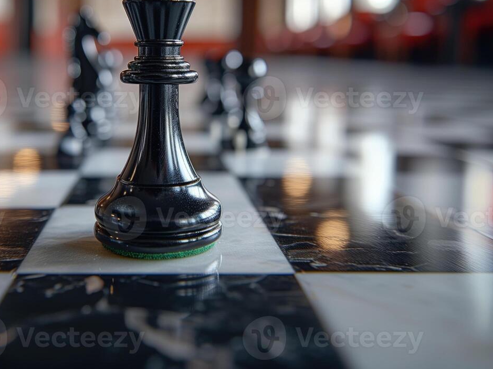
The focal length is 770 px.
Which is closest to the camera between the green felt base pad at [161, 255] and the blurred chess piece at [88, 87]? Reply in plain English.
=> Looking at the green felt base pad at [161, 255] and the blurred chess piece at [88, 87], what sits nearer the lens is the green felt base pad.
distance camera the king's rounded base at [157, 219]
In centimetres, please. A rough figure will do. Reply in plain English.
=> Relative to the camera, the king's rounded base at [157, 219] sits at a depth of 22 cm.
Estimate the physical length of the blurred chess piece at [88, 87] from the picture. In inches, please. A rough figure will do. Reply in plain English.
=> In the real world, the longest dimension of the blurred chess piece at [88, 87] is about 3 in.
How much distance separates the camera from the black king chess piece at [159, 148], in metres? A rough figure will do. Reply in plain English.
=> The distance from the camera to the black king chess piece at [159, 148] is 0.24 m.
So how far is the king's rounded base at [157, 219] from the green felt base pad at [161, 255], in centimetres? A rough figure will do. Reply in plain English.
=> The 3D distance between the king's rounded base at [157, 219] and the green felt base pad at [161, 255] comes to 1 cm.
